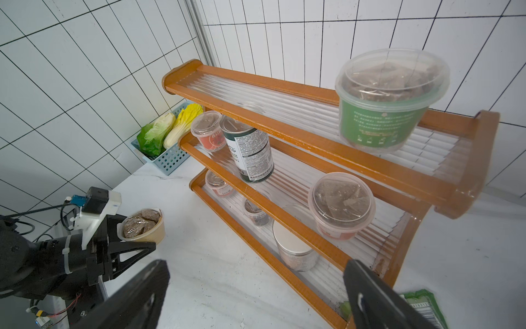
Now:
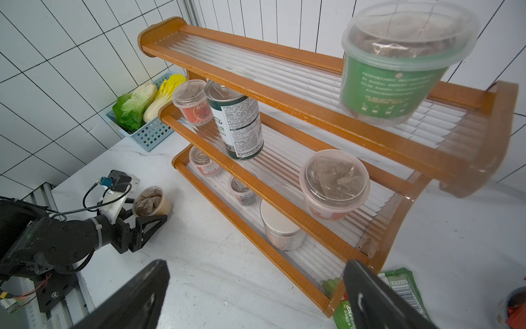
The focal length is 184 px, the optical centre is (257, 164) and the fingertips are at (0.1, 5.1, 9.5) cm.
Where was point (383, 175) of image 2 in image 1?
[392, 194]
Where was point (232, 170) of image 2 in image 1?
[245, 192]
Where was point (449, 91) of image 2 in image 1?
[439, 119]
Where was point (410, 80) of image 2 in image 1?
[395, 117]
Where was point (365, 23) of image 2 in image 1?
[352, 72]
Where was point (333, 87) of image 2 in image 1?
[335, 119]
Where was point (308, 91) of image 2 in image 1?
[313, 123]
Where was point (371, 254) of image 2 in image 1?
[382, 273]
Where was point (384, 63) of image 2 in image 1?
[369, 106]
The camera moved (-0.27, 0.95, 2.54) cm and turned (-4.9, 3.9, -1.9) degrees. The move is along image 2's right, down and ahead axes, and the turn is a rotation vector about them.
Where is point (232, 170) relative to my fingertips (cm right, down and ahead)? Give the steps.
Same point in image 1: (245, 192)
Lens distortion: small
Corrected for the turn = (245, 192) rotated by (4.9, -3.9, 1.9) degrees = (232, 176)
Disparity in y = 176 - 170 = 6 px, too small to triangulate
Estimated depth ~ 32.3 cm
Right of the camera = (x - centre x) * depth / focal length = (232 - 257) * 32.3 / 184 = -4.4 cm
Down from the camera = (y - centre y) * depth / focal length = (170 - 164) * 32.3 / 184 = 1.1 cm
Offset = (right, down, depth) - fingertips = (-4.4, 1.1, 32.3) - (0.1, 5.1, 9.5) = (-4.5, -4.0, 22.8) cm
If I closed now, would that point be between the fingertips? no
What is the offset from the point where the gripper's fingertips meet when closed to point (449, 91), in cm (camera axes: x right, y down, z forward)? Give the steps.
Same point in image 1: (439, 119)
Lens distortion: small
Corrected for the turn = (439, 119) rotated by (4.9, -3.9, 1.9) degrees = (421, 111)
Disparity in x = 421 - 449 = -28 px
Pixels from centre = 421 - 257 = 164 px
Depth = (focal length * move right - pixels from centre * move ahead) / disparity = (184 * (-0.27) - 164 * 2.54) / (-28) = (-49.68 - 416.56) / (-28) = -466.24 / (-28) = 16.7 cm
Right of the camera ~ 17.5 cm
Down from the camera ~ -6.2 cm
Offset = (right, down, depth) - fingertips = (17.5, -6.2, 16.7) - (0.1, 5.1, 9.5) = (17.4, -11.3, 7.2) cm
If I closed now, would that point be between the fingertips? no
